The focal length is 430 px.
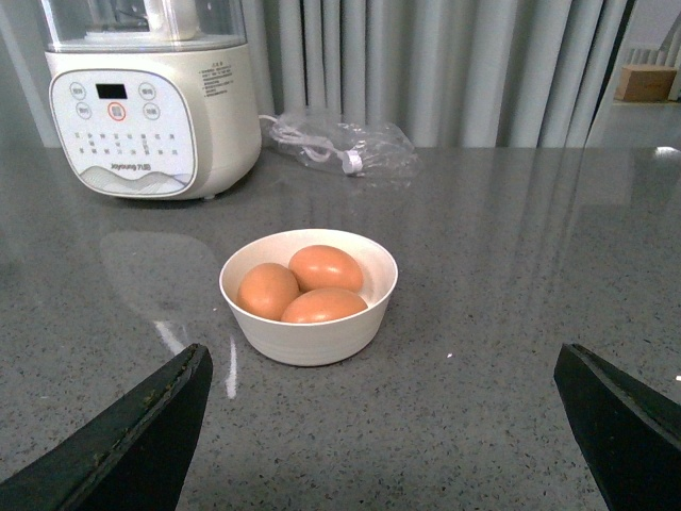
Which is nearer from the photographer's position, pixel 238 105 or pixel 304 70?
pixel 238 105

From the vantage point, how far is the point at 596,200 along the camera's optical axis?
0.507 m

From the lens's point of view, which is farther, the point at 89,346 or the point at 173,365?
the point at 89,346

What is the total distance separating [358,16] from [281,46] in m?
0.122

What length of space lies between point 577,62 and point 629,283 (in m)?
0.450

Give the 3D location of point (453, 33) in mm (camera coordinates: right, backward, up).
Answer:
(170, -637, 345)

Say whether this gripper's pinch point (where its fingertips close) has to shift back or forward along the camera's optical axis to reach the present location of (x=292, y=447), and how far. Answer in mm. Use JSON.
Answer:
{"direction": "forward", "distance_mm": 123}

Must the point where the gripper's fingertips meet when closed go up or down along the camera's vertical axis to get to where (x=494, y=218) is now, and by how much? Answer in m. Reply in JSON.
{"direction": "up", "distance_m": 0.069}

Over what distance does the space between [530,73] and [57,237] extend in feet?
2.261

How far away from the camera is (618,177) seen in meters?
0.573

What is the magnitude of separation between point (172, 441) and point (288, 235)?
10.03 inches

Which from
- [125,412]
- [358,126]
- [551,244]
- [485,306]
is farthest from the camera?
[358,126]

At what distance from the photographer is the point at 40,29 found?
44.3cm

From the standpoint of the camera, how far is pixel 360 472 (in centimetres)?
21.1

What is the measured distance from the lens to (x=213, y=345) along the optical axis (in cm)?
29.2

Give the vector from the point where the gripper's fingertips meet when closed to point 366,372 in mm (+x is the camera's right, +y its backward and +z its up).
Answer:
(8, -169, -48)

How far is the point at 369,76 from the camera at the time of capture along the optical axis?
0.657 metres

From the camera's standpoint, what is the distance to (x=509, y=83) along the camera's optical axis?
68.1 centimetres

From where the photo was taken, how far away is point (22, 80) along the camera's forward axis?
2.211 feet

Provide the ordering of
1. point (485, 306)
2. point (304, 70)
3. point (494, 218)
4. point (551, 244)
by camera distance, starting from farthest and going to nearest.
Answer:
1. point (304, 70)
2. point (494, 218)
3. point (551, 244)
4. point (485, 306)

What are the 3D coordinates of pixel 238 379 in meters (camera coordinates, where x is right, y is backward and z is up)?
(-0.064, -0.265, -0.074)

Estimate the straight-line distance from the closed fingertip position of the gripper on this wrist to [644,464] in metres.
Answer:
0.054

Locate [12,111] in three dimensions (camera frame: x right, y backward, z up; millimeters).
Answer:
(-560, -713, 255)

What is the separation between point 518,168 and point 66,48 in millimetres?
571

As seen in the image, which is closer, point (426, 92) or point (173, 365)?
point (173, 365)

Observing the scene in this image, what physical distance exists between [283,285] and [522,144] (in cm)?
59.5

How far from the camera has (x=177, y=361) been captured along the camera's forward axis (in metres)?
0.090
